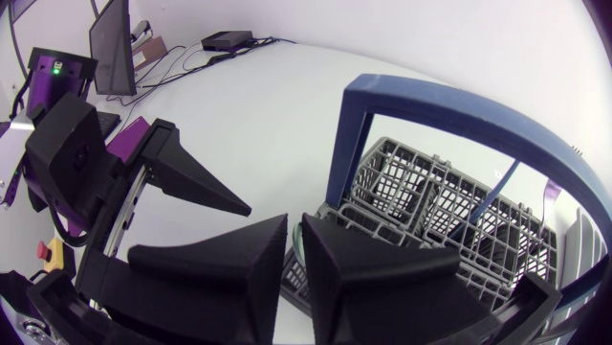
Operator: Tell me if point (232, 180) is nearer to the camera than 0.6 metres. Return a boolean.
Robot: True
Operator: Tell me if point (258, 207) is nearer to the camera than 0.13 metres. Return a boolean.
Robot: False
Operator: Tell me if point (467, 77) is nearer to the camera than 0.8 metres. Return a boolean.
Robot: True
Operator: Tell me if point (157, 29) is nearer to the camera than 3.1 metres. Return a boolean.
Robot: True
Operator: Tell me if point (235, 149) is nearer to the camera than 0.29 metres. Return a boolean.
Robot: False
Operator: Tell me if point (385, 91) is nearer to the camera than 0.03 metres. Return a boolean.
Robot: False
